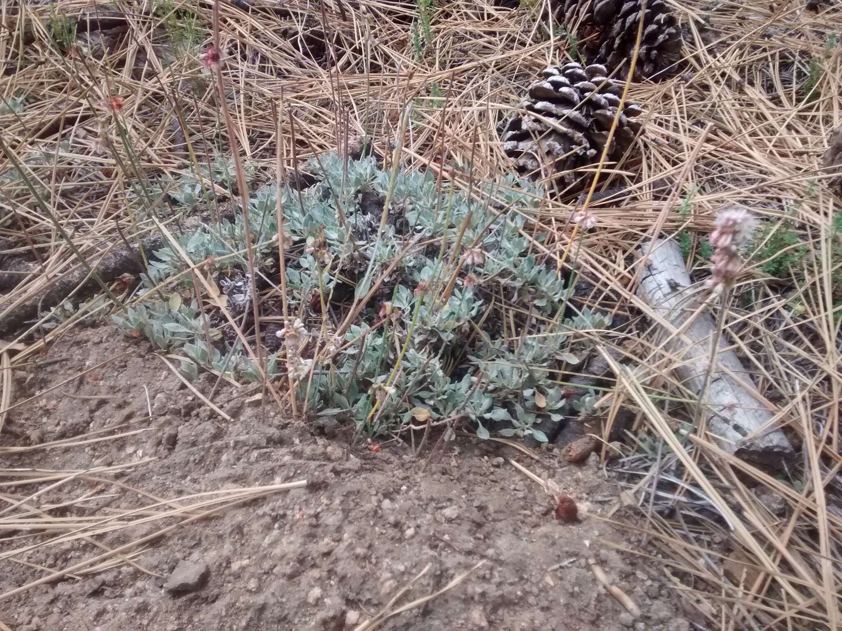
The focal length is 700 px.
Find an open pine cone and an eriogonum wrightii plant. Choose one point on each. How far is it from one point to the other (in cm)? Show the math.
Open pine cone: pixel (569, 123), depth ≈ 56.1 cm
Eriogonum wrightii plant: pixel (398, 316), depth ≈ 42.2 cm
Offset in the image plane ≈ 20.3 cm
Depth offset = 56.1 − 42.2 = 13.9 cm
Total distance = √(offset in the image plane² + depth offset²) = √(20.3² + 13.9²) = 24.6 cm
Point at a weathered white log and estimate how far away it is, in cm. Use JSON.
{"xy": [695, 358], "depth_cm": 40.6}
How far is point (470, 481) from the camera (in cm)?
38.6
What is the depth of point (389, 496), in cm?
36.0
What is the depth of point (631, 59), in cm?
66.0
